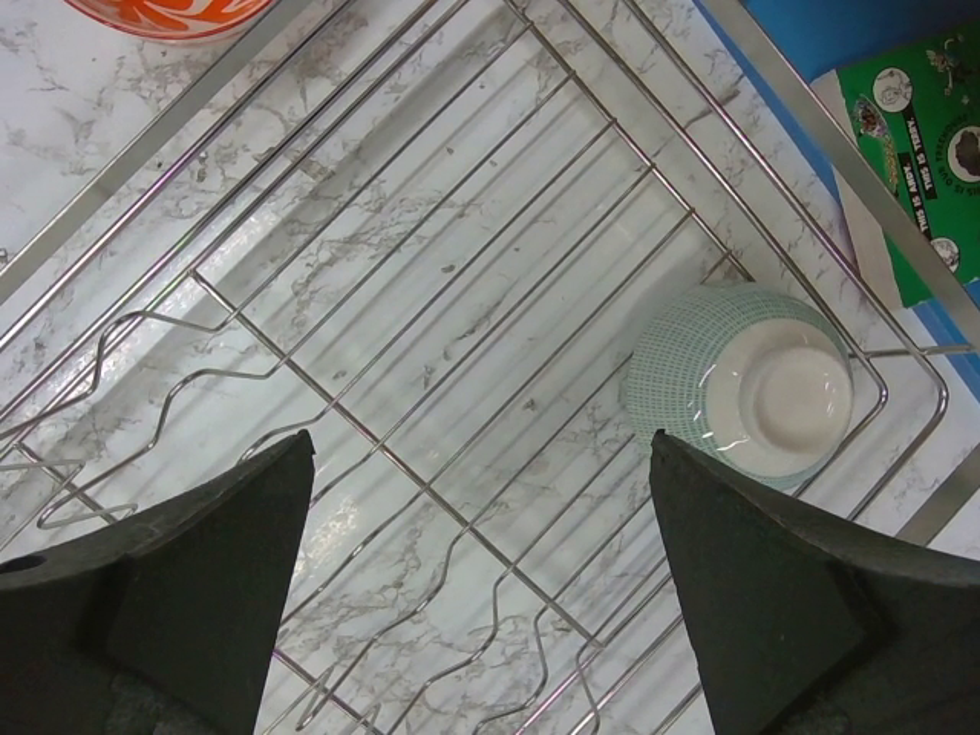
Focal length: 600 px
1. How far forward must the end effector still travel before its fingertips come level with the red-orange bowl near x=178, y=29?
18.7 centimetres.
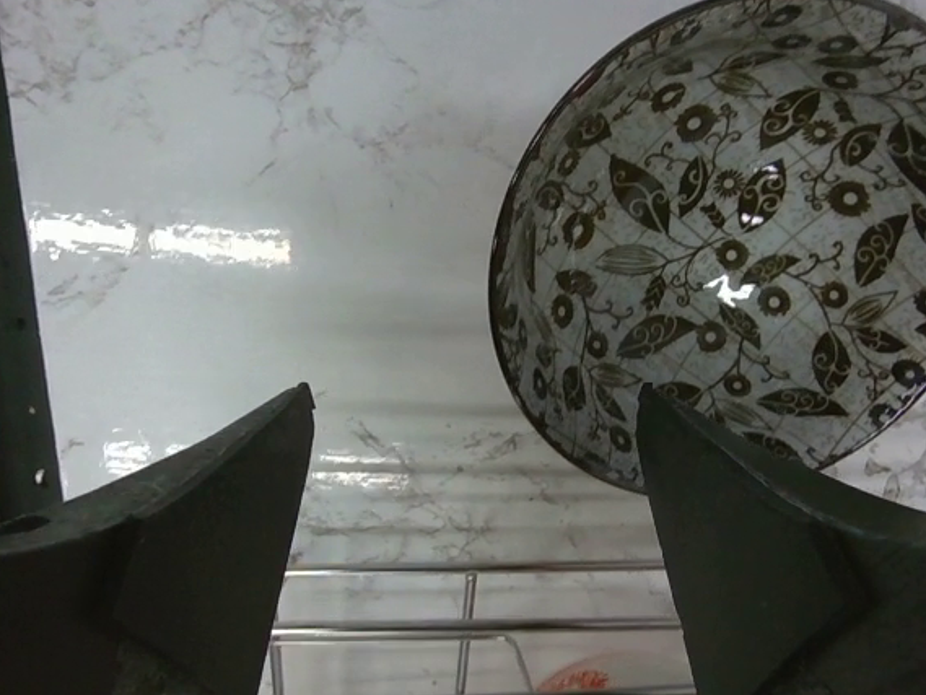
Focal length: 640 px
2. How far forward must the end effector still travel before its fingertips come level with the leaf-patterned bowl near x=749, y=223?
5.7 centimetres.
